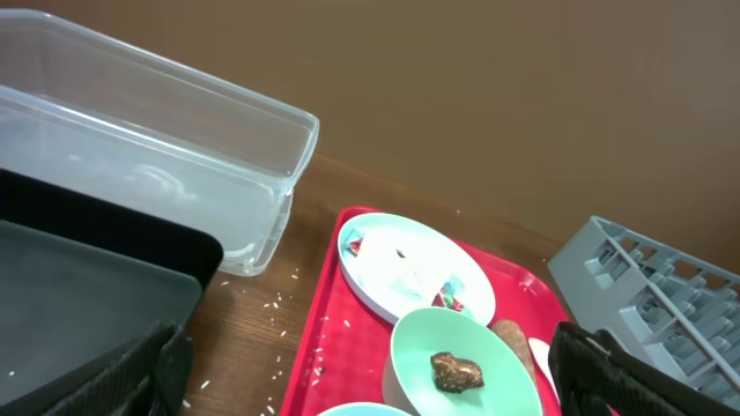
The gap from the gripper tips to the brown food stick @ (512, 333) is around 309 mm.
